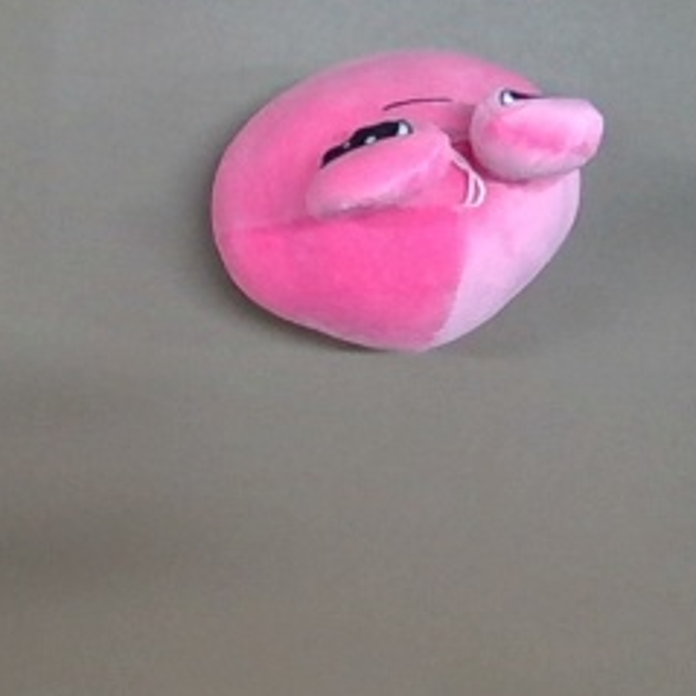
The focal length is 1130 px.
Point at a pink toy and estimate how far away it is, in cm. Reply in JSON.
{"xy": [400, 190], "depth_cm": 49.4}
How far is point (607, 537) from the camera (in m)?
0.703
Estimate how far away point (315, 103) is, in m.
0.562
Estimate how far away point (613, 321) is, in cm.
67.2
